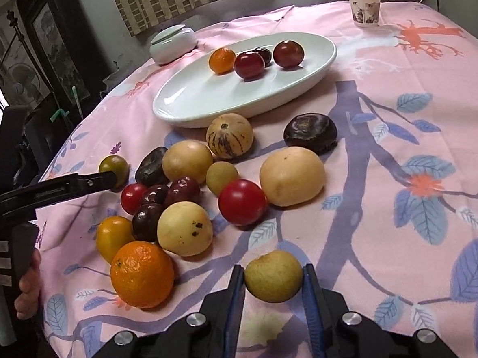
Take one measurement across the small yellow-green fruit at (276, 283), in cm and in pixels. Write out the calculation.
Physical size ≈ 2.4 cm
Edges: (265, 254), (283, 302)
Size in the image = √((283 - 265)² + (302 - 254)²) = 51 px
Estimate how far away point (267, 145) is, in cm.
22.4
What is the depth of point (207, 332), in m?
0.072
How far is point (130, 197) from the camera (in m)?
0.196
